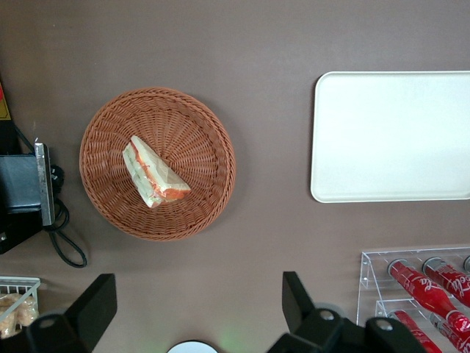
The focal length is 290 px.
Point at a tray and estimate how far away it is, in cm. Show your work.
Pixel: (392, 130)
Opposite edges: (390, 72), (390, 200)
Size in the image = 200 - 72 = 128 px
Physical size ≈ 26.6 cm
Depth = focal length * physical size / size in the image = 290 * 26.6 / 128 = 60.3 cm
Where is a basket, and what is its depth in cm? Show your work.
Pixel: (173, 123)
Opposite edges: (80, 163), (234, 163)
Size in the image = 234 - 80 = 154 px
Physical size ≈ 28.7 cm
Depth = focal length * physical size / size in the image = 290 * 28.7 / 154 = 54.0 cm
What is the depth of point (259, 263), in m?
0.650
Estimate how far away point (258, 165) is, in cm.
59.7
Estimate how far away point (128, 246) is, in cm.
63.2
